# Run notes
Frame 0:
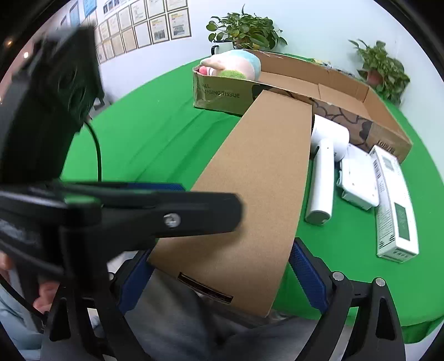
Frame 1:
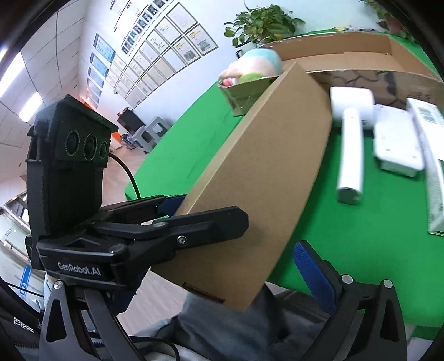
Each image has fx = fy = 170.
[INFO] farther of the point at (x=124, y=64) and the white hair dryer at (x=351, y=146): point at (x=124, y=64)
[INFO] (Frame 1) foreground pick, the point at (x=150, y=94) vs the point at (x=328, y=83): point at (x=328, y=83)
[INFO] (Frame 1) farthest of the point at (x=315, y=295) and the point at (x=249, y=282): point at (x=249, y=282)
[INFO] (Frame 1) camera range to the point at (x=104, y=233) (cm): 7.4
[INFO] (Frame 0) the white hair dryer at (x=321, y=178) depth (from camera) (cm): 17.7
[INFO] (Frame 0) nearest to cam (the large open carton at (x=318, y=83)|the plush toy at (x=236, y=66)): plush toy
